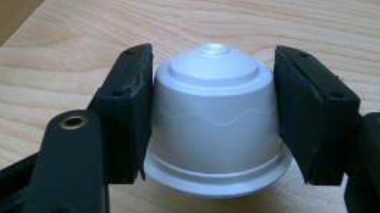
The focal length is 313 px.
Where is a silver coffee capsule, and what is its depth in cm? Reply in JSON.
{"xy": [216, 118], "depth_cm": 7.5}
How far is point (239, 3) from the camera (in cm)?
17.5
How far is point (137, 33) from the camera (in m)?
0.170
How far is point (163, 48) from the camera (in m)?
0.162
